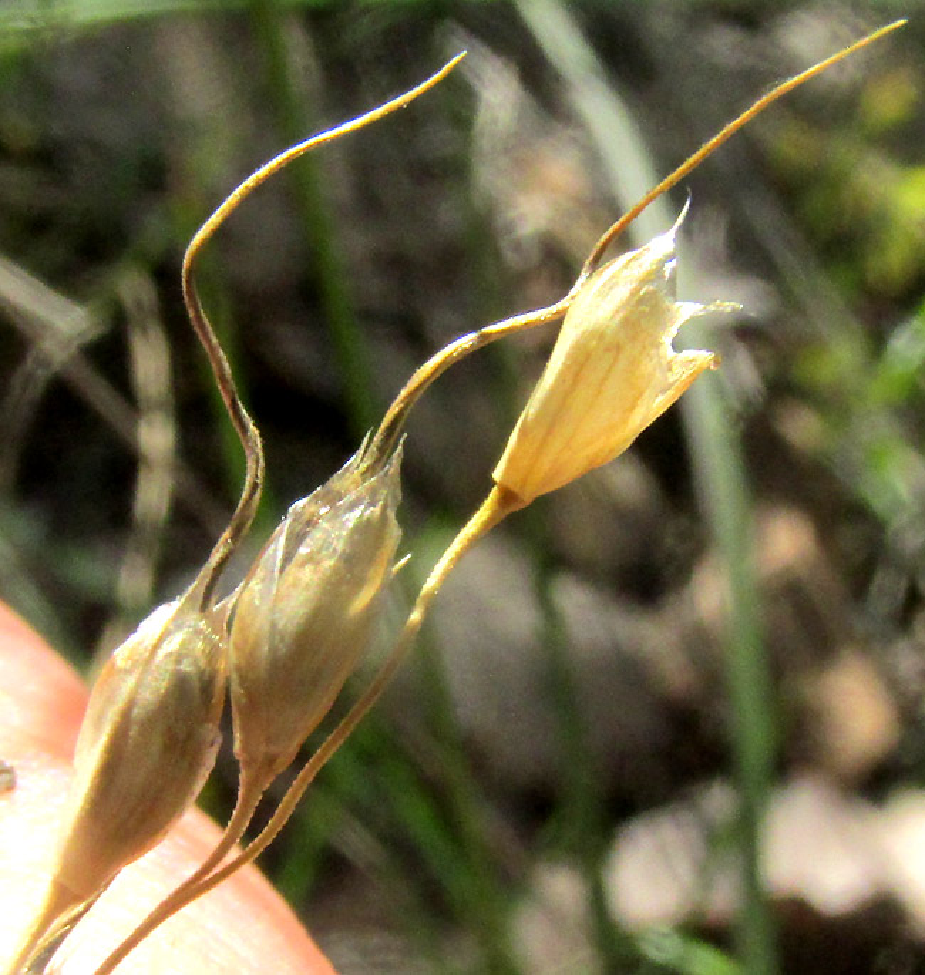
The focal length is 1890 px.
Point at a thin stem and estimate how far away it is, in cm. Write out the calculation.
Location: (217, 349)
Edges: (191, 597), (460, 54)
Apparent size = √((460 − 191)² + (597 − 54)²) = 606 px
Real size ≈ 1.5 cm
Distance from the camera = focal length × real size ÷ apparent size = 1890 × 1.5 ÷ 606 = 4.7 cm
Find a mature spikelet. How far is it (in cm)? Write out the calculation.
Location: (135, 756)
Edges: (19, 970), (201, 614)
Apparent size = √((201 − 19)² + (970 − 614)²) = 400 px
Real size ≈ 1.0 cm
Distance from the camera = focal length × real size ÷ apparent size = 1890 × 1.0 ÷ 400 = 4.7 cm
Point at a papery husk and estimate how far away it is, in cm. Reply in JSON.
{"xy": [309, 611], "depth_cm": 4.7}
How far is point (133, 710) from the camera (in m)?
0.048
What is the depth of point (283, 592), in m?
0.047
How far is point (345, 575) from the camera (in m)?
0.047
